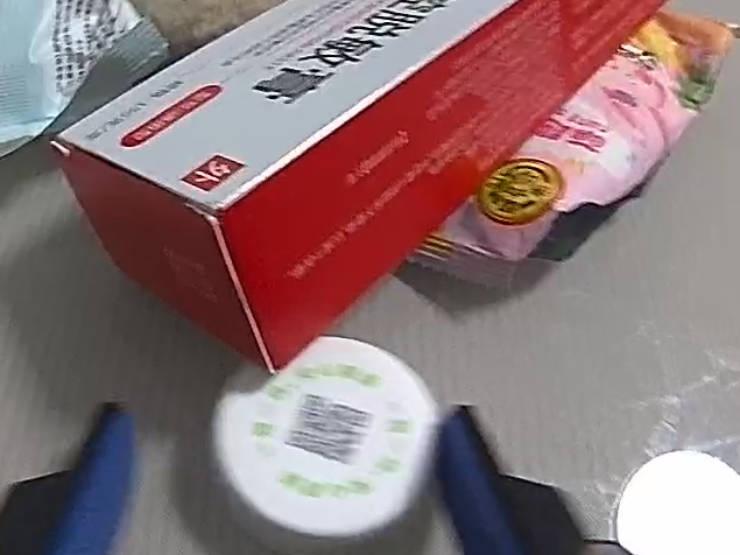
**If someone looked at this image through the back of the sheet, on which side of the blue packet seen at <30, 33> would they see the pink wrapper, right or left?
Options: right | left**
left

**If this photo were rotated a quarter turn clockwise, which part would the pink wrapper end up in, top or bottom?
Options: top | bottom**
bottom

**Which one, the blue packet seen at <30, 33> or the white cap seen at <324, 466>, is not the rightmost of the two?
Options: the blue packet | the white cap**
the blue packet

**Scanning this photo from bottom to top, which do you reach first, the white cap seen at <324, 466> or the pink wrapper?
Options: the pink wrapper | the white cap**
the white cap

